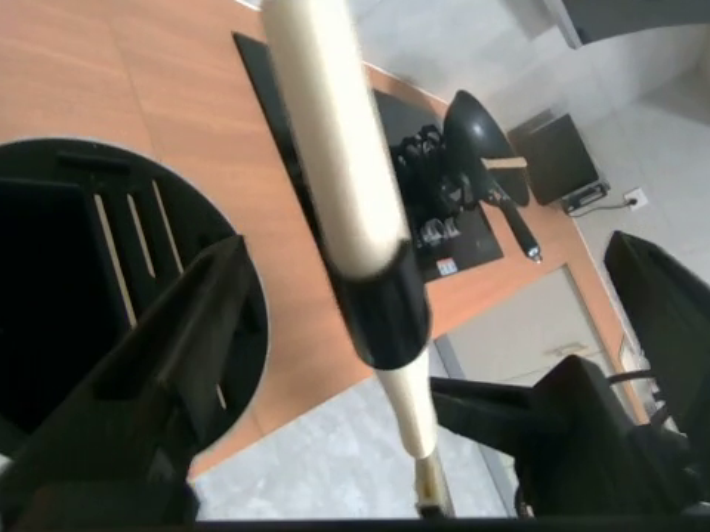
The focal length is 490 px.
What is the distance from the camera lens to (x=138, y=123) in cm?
51.8

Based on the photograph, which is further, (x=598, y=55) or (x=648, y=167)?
(x=648, y=167)

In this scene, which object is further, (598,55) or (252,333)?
(598,55)

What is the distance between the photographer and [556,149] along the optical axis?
1.653m

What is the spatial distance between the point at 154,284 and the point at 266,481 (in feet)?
4.430

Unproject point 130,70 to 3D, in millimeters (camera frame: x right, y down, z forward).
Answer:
(-239, -210, 537)

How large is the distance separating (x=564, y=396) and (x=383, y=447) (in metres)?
1.781

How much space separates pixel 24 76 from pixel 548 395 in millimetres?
487

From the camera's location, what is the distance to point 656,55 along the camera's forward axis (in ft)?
5.020

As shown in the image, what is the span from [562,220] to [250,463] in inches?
55.07

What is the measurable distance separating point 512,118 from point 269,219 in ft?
4.144

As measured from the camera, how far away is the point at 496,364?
191.5 cm

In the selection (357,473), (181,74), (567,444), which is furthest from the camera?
(357,473)

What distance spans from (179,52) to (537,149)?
1396 mm

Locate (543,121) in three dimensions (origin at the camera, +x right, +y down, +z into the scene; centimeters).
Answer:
(69.1, -52.9, 172.1)

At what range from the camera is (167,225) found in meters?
0.229

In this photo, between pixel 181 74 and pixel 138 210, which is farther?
pixel 181 74

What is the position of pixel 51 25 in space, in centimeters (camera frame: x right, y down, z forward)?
(-28.5, -22.6, 47.7)

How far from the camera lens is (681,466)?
0.149 metres

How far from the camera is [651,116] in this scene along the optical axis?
1.838 meters

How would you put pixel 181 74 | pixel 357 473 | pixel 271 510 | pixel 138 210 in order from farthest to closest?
pixel 357 473 > pixel 271 510 > pixel 181 74 > pixel 138 210

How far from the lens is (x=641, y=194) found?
6.086 ft

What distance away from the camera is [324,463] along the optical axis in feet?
5.219
